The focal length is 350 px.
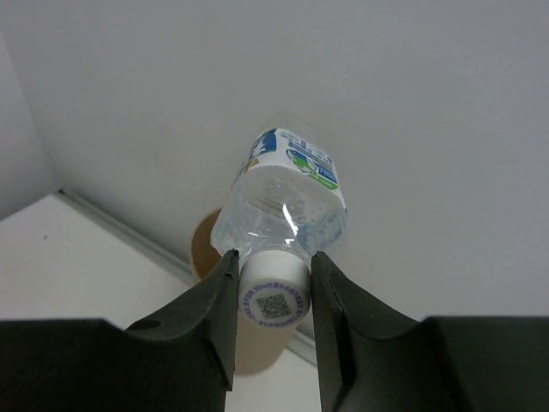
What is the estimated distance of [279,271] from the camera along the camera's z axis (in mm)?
136

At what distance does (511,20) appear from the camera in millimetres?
295

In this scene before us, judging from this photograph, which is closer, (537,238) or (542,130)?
(542,130)

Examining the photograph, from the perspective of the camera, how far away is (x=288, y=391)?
1.888ft

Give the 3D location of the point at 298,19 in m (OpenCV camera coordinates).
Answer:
(0.027, -0.209, 0.386)

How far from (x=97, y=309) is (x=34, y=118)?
0.49 meters

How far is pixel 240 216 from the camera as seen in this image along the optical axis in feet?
0.56

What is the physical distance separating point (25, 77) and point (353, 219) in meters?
0.74

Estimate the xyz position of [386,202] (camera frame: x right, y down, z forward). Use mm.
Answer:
(146, -4, 449)

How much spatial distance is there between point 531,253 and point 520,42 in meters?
0.23

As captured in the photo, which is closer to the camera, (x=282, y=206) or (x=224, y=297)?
(x=224, y=297)

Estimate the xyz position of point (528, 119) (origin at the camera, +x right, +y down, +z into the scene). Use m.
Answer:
(0.244, -0.083, 0.324)

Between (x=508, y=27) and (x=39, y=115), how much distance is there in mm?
882

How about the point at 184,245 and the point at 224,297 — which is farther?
the point at 184,245

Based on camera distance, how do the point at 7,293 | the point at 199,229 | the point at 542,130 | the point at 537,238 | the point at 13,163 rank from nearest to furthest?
the point at 542,130 → the point at 537,238 → the point at 199,229 → the point at 7,293 → the point at 13,163

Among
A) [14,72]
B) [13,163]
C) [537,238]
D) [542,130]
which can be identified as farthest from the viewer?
[13,163]

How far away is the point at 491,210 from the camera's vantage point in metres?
0.39

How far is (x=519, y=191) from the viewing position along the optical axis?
35.9cm

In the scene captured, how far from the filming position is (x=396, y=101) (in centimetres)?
37.7

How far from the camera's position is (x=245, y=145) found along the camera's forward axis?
520 millimetres

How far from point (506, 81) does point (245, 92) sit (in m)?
0.30

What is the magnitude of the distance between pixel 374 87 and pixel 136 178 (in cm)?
52.2

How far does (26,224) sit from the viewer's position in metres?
0.74
